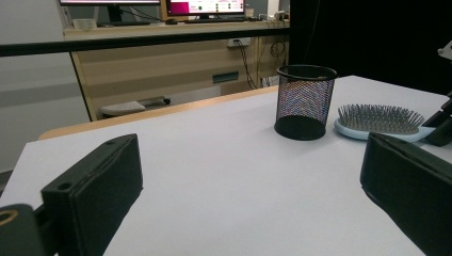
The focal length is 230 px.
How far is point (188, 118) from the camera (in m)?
0.440
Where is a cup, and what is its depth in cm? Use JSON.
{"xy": [304, 100], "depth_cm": 32.8}
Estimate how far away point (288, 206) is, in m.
0.236
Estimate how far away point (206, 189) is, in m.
0.262
